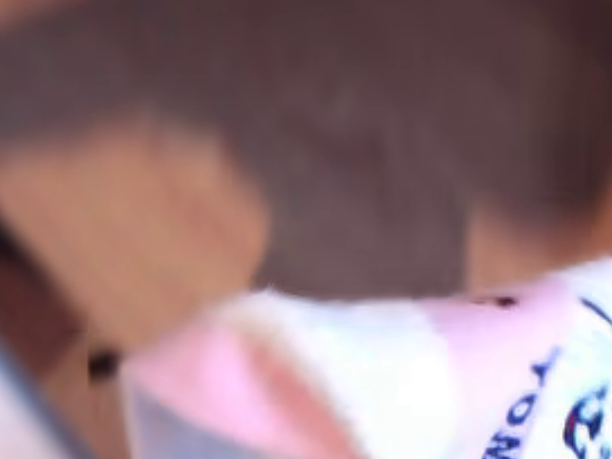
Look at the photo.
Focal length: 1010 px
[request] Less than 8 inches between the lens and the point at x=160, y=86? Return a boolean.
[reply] false
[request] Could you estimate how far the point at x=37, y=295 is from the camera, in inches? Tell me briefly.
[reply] Maybe 14.7 inches.
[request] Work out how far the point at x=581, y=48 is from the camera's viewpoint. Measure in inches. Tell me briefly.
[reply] It's about 12.9 inches away.
